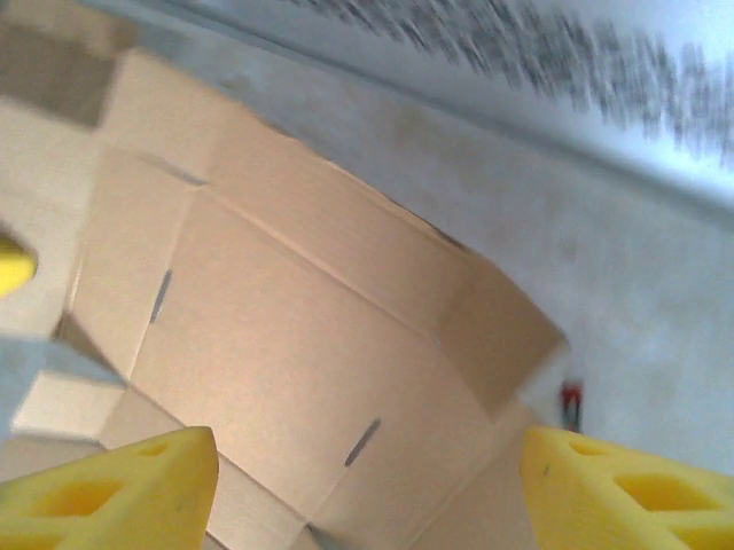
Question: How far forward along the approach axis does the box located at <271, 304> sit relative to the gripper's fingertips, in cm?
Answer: 14.3 centimeters forward.

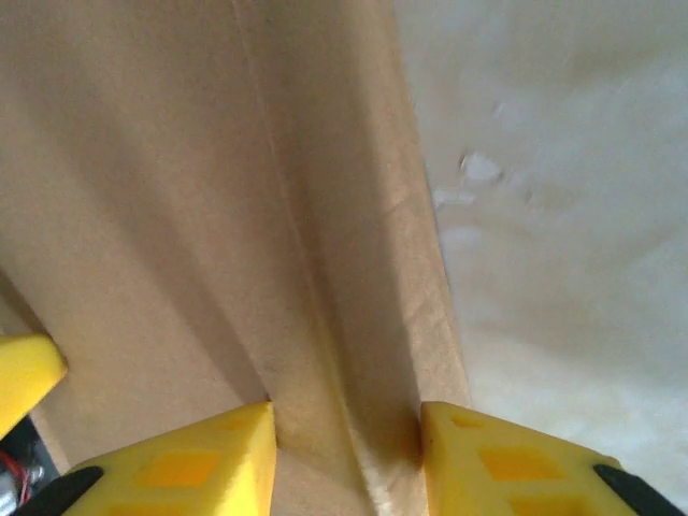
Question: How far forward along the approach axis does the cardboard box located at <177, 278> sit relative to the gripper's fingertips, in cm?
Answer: 1.9 centimeters forward.

